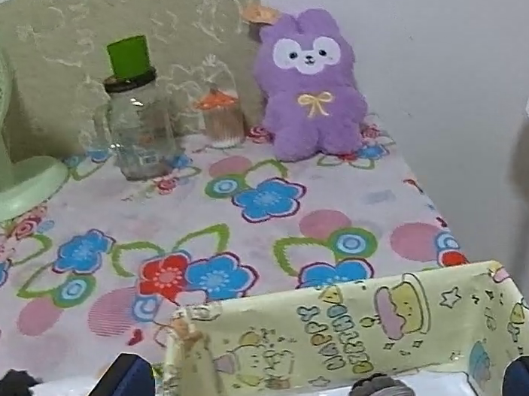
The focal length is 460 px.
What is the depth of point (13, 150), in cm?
65.4
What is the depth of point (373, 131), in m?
0.663
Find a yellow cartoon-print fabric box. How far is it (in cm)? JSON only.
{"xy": [362, 319], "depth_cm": 26.5}
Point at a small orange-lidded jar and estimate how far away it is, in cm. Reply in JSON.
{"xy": [223, 120], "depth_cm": 62.2}
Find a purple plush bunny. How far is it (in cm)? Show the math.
Pixel: (313, 86)
Edges: (261, 90), (356, 79)
Size in the image = √((356 − 261)² + (90 − 79)²) = 96 px
Actual size ≈ 12.8 cm
Distance = focal length × actual size / size in the image = 460 × 12.8 / 96 = 61.3 cm
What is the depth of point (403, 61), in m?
0.695
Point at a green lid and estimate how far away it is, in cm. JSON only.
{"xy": [129, 58], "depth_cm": 50.3}
